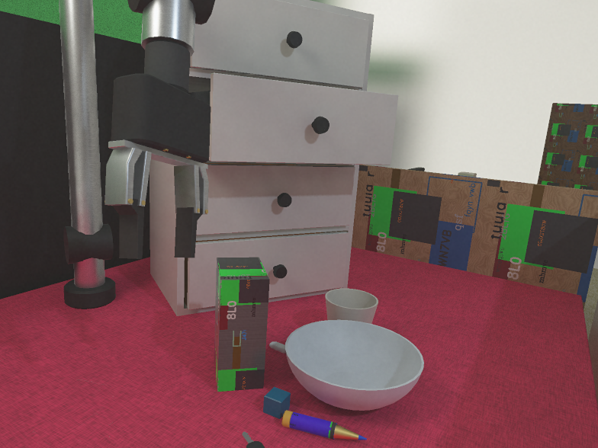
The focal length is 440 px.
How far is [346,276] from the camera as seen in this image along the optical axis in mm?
979

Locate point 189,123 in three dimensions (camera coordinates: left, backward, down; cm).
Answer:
(11.2, -44.8, -10.2)

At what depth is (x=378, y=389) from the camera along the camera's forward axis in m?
0.51

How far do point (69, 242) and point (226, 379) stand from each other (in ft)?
1.31

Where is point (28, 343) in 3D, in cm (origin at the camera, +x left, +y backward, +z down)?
(41.8, -67.7, 18.4)

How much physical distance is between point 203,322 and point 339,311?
0.25 m

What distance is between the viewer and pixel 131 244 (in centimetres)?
40.3

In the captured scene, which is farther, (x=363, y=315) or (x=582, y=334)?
(x=582, y=334)

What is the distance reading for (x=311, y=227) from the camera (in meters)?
0.89

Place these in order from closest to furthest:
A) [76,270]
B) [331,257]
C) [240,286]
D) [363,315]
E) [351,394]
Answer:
[351,394] < [240,286] < [363,315] < [76,270] < [331,257]

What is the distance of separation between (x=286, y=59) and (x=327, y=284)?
0.46 m

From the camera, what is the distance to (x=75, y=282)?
0.82 metres

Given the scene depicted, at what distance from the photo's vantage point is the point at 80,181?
77.3 centimetres

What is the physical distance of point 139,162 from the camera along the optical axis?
16.02 inches

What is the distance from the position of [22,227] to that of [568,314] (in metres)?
1.14

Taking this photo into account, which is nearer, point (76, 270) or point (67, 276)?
point (76, 270)

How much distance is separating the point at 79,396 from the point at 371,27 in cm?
79.9

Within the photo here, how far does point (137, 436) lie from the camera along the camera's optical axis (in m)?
0.50

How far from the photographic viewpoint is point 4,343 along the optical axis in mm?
672

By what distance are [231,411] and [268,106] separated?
434 millimetres

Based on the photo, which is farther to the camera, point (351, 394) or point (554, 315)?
point (554, 315)

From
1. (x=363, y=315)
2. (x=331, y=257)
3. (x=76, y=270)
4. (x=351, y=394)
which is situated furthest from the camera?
(x=331, y=257)

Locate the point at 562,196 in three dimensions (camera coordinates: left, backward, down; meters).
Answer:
(-0.629, -1.050, -0.066)
